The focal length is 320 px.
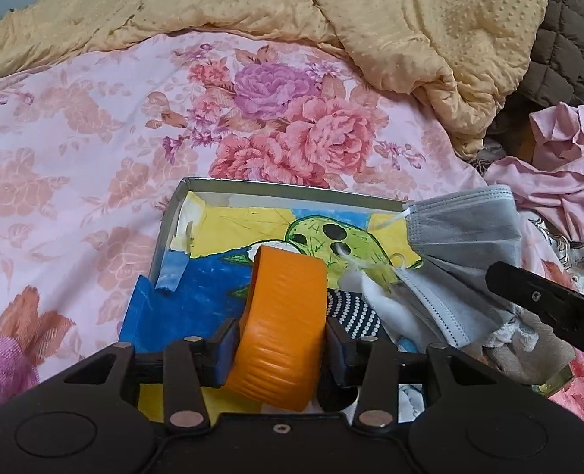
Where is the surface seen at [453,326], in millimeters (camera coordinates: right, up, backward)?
(97, -53, -171)

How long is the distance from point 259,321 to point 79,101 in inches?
14.36

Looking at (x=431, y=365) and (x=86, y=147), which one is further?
(x=86, y=147)

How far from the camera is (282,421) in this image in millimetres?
60

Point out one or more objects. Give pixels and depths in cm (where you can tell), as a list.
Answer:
- orange band [283,327]
- pink floral bedspread [63,159]: 25.0 cm
- polka-dot cloth [354,312]: 19.5 cm

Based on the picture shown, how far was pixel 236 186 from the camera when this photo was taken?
320 millimetres

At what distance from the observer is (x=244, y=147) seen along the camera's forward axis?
1.311 feet

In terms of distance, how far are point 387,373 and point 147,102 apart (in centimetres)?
40.7

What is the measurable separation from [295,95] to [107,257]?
14.31 inches

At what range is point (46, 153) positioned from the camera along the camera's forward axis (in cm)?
23.7

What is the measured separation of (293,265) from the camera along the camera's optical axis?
0.16 m

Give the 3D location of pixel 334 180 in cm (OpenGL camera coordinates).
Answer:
(5.6, 7.4, -41.3)

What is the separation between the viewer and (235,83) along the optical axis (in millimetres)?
431

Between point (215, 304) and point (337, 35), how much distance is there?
1.663ft

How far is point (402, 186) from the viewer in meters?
0.42

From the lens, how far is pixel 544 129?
1.511 ft

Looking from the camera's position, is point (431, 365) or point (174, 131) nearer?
point (431, 365)

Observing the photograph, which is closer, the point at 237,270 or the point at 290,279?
the point at 290,279
